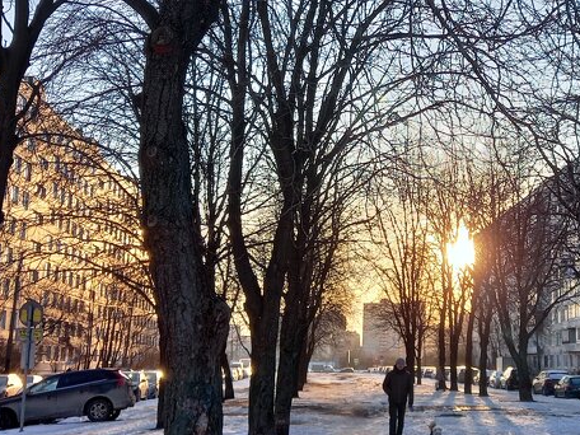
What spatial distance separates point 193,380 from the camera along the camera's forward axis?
6754mm

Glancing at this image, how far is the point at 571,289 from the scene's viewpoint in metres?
38.1

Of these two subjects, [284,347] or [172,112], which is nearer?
[172,112]

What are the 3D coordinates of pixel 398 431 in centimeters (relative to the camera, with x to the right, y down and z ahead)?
(235, 461, 1985)

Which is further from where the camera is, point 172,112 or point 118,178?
point 118,178

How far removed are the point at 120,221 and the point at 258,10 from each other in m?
13.1

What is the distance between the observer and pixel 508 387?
6784 centimetres

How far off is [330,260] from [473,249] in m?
9.27

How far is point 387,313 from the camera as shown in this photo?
186 feet

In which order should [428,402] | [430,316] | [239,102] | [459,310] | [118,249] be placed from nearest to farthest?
[239,102] → [118,249] → [428,402] → [459,310] → [430,316]

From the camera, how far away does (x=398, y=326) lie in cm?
5173

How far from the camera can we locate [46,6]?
38.0 ft

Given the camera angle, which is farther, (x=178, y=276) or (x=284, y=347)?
(x=284, y=347)

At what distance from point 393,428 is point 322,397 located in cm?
2710

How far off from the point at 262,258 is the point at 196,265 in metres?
23.9

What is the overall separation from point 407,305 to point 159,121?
3876 centimetres

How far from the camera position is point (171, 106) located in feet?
22.9

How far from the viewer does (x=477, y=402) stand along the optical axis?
40.4m

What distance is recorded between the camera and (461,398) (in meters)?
44.7

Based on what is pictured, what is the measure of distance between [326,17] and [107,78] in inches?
183

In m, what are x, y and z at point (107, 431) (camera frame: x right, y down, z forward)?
(-4.84, 5.77, 26.10)

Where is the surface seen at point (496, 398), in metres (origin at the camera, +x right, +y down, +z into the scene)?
(10.40, 9.15, 45.77)

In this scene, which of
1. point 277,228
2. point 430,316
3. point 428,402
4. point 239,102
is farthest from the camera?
point 430,316
